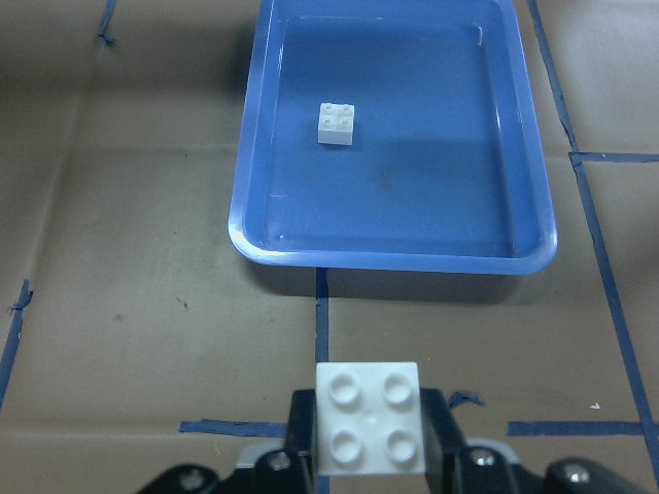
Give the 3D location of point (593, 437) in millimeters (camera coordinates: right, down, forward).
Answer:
(186, 140, 342)

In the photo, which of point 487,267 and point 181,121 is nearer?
point 487,267

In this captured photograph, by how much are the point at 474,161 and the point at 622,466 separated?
27.1 cm

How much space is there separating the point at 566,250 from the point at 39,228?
45.5 cm

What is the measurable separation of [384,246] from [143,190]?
222 mm

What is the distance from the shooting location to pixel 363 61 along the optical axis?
1.642 feet

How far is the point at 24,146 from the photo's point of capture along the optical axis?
1.471 feet

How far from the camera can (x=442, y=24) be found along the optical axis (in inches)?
20.69

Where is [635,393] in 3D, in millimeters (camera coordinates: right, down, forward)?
(226, 113, 356)

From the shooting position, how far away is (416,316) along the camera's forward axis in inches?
14.96

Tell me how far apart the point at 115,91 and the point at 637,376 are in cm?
53.3

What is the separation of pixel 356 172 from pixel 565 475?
0.357 metres

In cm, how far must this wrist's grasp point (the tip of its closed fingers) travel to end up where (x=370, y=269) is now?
20.9

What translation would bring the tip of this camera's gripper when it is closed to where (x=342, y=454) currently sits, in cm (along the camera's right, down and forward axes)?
(-0.9, -0.1, -2.6)

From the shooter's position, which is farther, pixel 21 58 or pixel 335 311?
pixel 21 58

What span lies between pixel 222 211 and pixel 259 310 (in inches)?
3.89

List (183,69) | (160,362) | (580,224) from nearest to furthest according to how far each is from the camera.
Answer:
(160,362) → (580,224) → (183,69)

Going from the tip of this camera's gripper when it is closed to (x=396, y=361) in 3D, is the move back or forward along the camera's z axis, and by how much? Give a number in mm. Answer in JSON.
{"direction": "forward", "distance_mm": 205}

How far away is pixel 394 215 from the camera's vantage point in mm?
420

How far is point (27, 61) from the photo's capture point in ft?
1.625

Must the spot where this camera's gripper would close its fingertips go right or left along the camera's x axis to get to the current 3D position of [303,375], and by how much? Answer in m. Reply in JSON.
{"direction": "left", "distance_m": 0.035}

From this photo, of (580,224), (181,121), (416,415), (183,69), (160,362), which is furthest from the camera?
(183,69)

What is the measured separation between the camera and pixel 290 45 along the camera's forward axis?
51.0cm

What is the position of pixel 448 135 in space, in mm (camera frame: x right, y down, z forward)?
(109, -105, 459)

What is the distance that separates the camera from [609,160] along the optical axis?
450mm

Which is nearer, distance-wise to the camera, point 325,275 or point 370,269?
point 370,269

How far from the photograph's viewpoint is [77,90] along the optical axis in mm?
480
